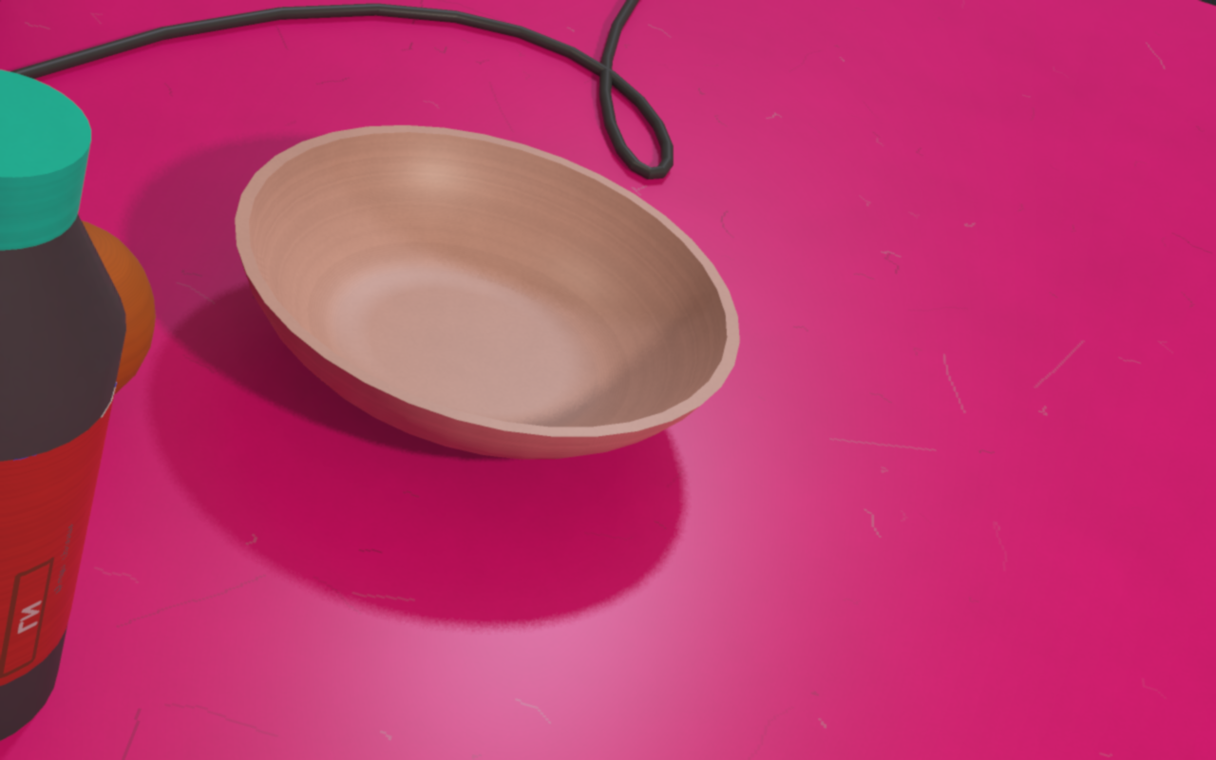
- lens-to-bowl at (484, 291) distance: 20.8 inches.
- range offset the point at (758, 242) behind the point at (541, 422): 3.8 inches.
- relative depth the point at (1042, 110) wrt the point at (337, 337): 8.3 inches.
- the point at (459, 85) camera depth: 24.1 inches.
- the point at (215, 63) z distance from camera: 23.0 inches.
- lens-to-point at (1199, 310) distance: 24.9 inches.
